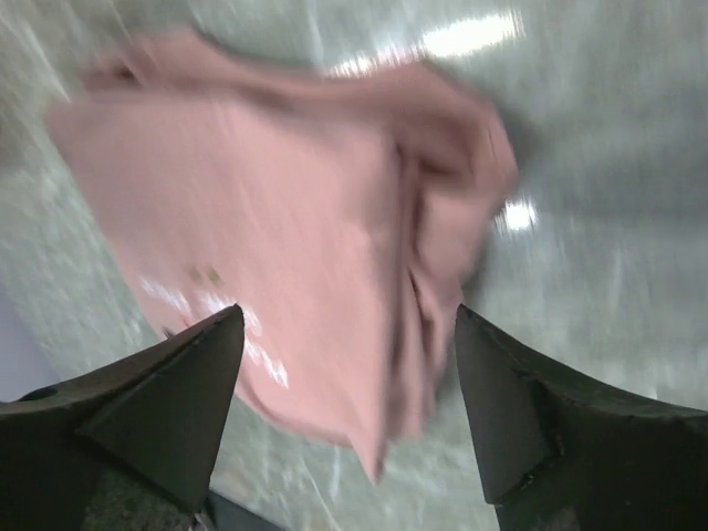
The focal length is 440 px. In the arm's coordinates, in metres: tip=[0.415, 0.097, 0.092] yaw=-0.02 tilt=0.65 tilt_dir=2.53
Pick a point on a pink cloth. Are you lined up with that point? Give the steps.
Pink cloth: pixel (328, 205)
Going straight down, the gripper lands at: (396, 272)
Offset right in the image ~ -0.029 m
Offset up in the image ~ 0.023 m
Image right, in the arm's axes = (cos(yaw), sin(yaw)) = (cos(-0.02), sin(-0.02)) = (1.000, -0.020)
Image up, in the arm's axes = (-sin(yaw), cos(yaw)) = (0.020, 1.000)
Move = offset right * image right + offset up * image up = -0.029 * (1.000, -0.020) + 0.023 * (0.020, 1.000) = (-0.029, 0.024) m
New position = tip + move = (0.415, 0.097) + (-0.029, 0.024) = (0.386, 0.121) m
Length of the move = sqrt((-0.029)**2 + 0.024**2) = 0.038 m
Lined up (within 0.02 m)? 0.038 >= 0.02, so no
